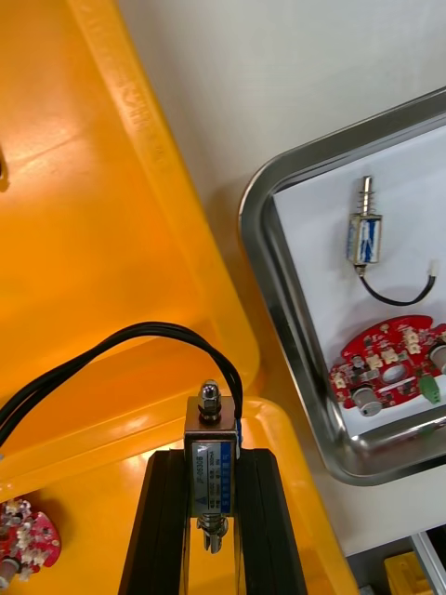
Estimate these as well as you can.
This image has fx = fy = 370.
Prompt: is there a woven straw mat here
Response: no

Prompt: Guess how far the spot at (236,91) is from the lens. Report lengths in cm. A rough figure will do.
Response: The spot at (236,91) sits about 20cm away.

